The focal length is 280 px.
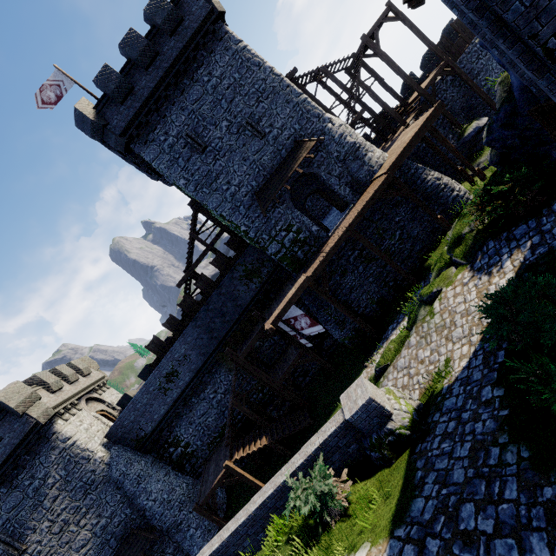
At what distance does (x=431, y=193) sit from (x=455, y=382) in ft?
47.7

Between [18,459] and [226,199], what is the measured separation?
2123 centimetres

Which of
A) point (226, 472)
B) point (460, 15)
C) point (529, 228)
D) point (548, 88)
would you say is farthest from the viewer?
point (226, 472)

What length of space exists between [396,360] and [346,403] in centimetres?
466

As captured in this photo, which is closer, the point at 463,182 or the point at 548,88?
the point at 548,88

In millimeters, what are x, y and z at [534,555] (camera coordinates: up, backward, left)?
(-3512, -3518, -3248)

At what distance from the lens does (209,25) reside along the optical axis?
1716 centimetres

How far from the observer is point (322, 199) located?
2700cm

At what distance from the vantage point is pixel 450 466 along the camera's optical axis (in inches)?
222

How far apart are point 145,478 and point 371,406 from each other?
1909 cm

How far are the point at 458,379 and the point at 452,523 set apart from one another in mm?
4163

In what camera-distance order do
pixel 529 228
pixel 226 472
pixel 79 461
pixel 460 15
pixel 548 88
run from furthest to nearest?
pixel 79 461, pixel 226 472, pixel 529 228, pixel 460 15, pixel 548 88

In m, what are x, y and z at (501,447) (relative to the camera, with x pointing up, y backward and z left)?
(-3.08, -5.04, -4.05)

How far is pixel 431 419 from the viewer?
7.50 metres

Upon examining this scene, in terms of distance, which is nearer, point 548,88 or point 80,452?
point 548,88

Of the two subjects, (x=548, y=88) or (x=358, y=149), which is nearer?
(x=548, y=88)

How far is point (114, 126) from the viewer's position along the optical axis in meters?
17.2

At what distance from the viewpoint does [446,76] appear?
881 inches

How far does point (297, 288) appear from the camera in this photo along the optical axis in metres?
16.5

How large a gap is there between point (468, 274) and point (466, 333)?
103 inches

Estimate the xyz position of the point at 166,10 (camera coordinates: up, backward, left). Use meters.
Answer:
(15.69, -16.33, 6.56)

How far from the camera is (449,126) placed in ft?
71.6

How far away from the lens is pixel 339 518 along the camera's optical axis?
261 inches
